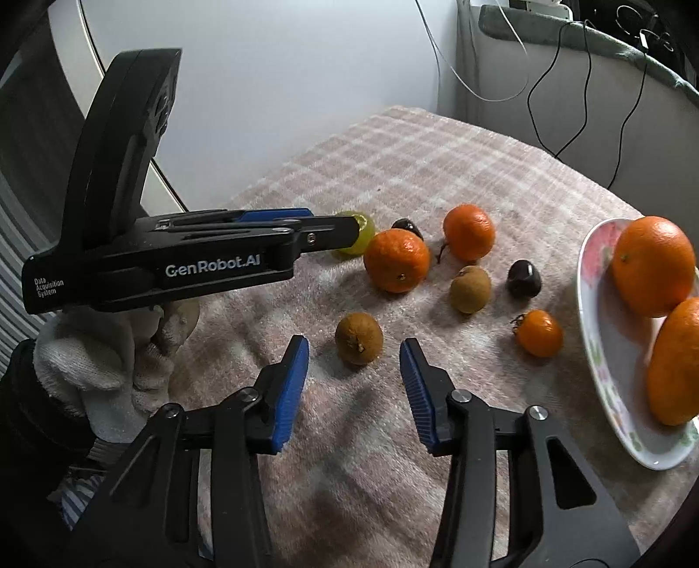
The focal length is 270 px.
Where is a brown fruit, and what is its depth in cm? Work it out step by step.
Location: (358, 337)
Edge pixels: (359, 312), (359, 366)
Size in pixels = 366 - 312 = 54 px
Physical size ≈ 2.9 cm
Distance = focal length * physical size / size in pixels = 270 * 2.9 / 54 = 14.5 cm
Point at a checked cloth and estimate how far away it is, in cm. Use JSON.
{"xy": [437, 157], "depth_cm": 25.3}
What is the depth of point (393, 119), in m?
0.333
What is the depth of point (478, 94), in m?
0.462
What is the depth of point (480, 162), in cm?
23.6
